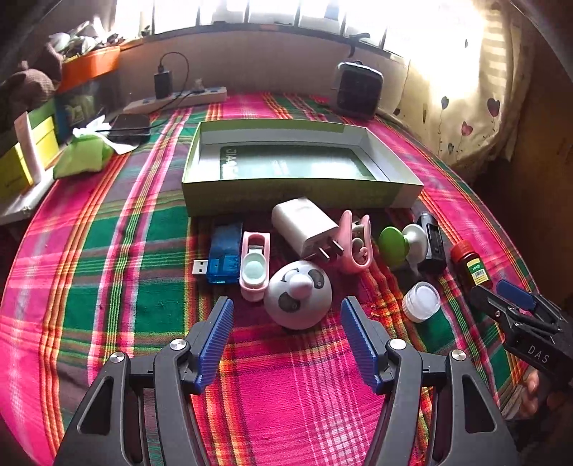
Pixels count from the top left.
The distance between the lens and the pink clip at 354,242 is 157 mm.
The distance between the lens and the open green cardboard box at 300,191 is 179 mm.
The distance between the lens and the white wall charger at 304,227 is 144 mm.
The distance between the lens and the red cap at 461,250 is 173 mm.
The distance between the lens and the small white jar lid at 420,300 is 133 mm.
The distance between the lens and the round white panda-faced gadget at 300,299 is 124 mm.
